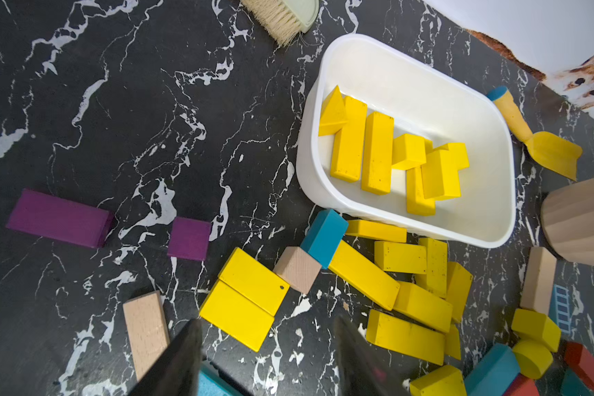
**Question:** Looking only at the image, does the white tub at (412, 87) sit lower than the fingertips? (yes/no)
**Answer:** No.

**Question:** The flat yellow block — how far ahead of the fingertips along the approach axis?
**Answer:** 8.1 cm in the pointing direction.

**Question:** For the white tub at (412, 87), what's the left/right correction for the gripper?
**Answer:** Looks like 16.0 cm to the right.

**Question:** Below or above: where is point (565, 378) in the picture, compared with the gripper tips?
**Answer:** Point (565, 378) appears below the gripper tips in the picture.

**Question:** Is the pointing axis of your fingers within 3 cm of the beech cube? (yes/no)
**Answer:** No

